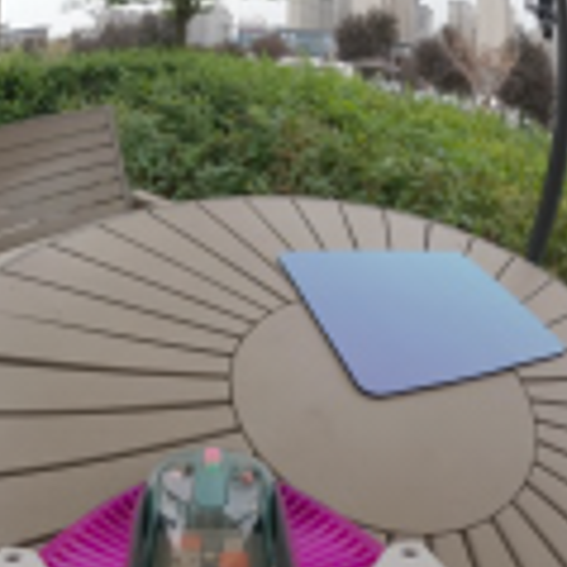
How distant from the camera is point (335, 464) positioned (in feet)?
0.73

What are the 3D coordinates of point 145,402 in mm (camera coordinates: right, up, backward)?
(-86, -75, -245)

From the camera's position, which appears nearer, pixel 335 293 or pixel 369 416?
pixel 369 416

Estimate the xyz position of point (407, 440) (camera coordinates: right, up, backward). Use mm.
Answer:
(82, -97, -245)

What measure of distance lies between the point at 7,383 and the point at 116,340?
9.0cm

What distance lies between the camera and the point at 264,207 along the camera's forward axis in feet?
1.92

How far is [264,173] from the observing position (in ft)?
6.71

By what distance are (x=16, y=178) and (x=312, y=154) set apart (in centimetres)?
140.5

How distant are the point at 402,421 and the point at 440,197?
1.51 metres

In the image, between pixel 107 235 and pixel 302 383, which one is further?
pixel 107 235

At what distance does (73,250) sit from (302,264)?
0.25 m

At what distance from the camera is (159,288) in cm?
36.6

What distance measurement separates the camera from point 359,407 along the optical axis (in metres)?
0.27

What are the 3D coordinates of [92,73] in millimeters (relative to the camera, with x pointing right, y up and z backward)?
(-1514, 1845, -2953)

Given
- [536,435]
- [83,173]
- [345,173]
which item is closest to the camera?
[536,435]

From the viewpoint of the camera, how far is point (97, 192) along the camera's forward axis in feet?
2.95

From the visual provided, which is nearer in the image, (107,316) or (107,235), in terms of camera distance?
(107,316)

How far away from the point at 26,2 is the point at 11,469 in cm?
546.2

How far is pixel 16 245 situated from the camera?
0.77 m

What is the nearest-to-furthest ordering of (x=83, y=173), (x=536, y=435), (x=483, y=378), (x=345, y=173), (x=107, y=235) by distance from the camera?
(x=536, y=435), (x=483, y=378), (x=107, y=235), (x=83, y=173), (x=345, y=173)

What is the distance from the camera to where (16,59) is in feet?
8.07

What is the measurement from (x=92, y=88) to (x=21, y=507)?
3.62 m

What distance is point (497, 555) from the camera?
171mm
